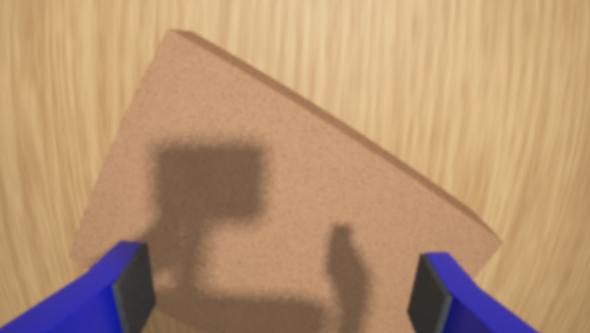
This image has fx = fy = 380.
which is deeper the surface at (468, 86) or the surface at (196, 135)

surface at (468, 86)

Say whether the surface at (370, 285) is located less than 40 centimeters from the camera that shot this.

Yes.

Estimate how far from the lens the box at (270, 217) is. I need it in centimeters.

21.2

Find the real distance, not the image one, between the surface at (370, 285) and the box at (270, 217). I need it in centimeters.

7.8

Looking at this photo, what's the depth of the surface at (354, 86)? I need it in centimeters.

24.4

